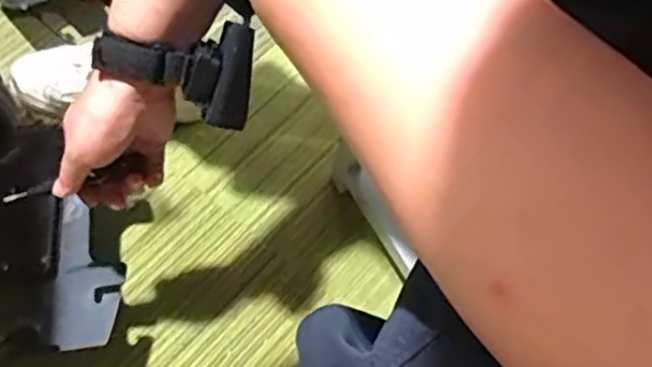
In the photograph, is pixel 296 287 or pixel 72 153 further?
pixel 296 287

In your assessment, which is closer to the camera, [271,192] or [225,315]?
[225,315]

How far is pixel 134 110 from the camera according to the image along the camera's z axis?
18.01 inches

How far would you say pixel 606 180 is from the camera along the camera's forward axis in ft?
0.51

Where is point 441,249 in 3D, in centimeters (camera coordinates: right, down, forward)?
(2.8, 1.7, 16.9)

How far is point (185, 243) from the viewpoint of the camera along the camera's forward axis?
764 millimetres

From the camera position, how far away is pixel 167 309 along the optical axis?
28.28 inches

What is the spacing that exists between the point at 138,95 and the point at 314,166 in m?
0.40

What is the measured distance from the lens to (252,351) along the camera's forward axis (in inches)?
27.62

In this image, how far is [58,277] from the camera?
0.63 metres

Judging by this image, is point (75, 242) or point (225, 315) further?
point (225, 315)

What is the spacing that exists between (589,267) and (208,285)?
0.63 meters

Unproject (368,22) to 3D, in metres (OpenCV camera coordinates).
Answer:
(0.010, -0.041, 0.181)

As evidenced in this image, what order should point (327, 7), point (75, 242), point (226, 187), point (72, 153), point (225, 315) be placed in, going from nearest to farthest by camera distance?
point (327, 7)
point (72, 153)
point (75, 242)
point (225, 315)
point (226, 187)

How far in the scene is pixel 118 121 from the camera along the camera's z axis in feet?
1.50

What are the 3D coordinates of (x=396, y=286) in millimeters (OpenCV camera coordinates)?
(77, 119, 764)

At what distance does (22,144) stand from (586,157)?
28.04 inches

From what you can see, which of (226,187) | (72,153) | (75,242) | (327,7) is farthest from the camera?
(226,187)

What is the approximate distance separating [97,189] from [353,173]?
1.114ft

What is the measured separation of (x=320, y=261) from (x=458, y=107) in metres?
0.61

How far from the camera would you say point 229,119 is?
47.5 cm

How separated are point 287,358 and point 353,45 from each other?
22.31 inches

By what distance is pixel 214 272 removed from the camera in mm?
749
